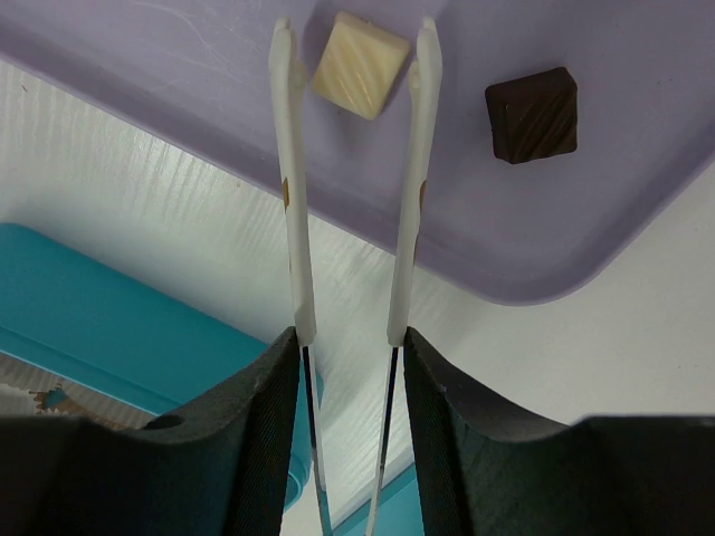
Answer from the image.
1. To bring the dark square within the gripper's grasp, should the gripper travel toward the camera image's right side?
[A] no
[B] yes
[B]
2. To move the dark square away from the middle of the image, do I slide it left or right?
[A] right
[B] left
[A]
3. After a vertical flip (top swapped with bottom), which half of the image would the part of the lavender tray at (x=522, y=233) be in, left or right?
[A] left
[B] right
[B]
